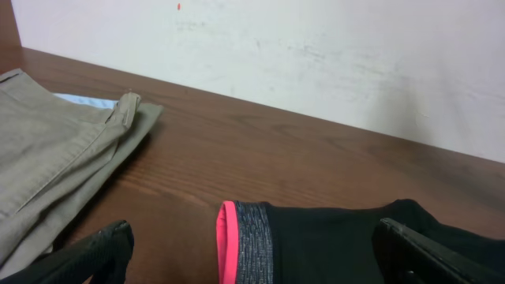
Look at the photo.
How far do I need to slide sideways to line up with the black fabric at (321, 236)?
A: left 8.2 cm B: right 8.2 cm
B: right 8.2 cm
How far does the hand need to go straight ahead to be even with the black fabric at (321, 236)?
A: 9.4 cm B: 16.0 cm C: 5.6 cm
B: 16.0 cm
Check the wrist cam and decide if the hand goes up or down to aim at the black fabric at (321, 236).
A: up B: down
B: down
